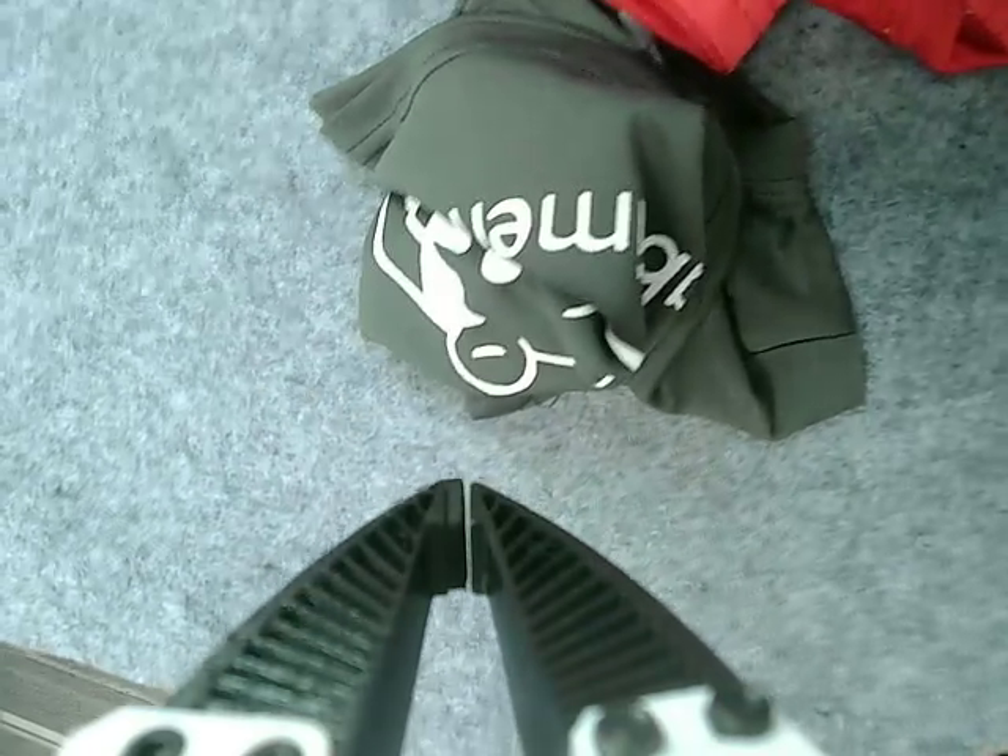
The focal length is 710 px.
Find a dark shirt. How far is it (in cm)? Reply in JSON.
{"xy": [599, 268], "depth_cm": 15.8}
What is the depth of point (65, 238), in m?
0.301
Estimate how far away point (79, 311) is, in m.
0.305
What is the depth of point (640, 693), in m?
0.080
